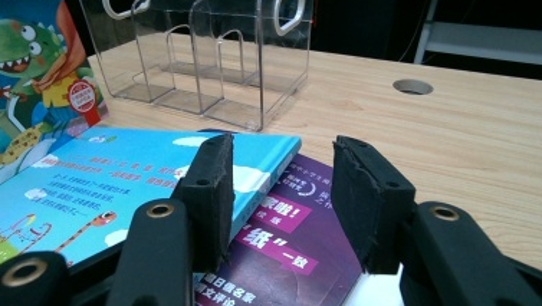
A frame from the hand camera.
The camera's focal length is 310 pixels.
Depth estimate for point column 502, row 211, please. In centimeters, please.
24.5
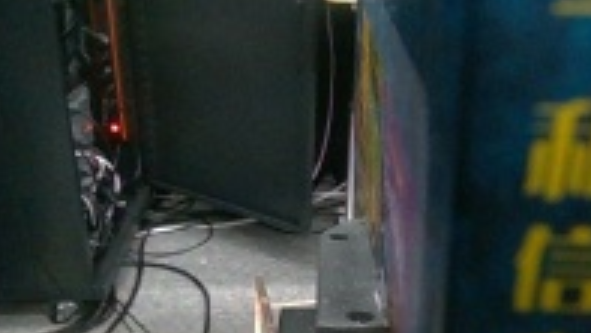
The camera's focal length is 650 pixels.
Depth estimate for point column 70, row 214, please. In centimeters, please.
143.0
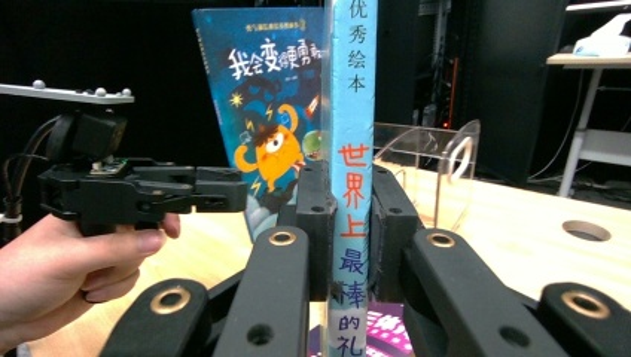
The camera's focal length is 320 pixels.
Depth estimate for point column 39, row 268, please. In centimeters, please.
20.8
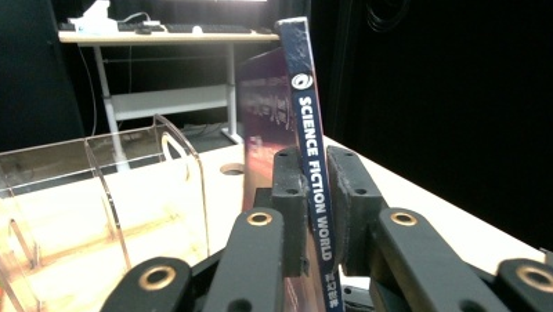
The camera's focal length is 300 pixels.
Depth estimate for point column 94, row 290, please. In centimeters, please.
31.3
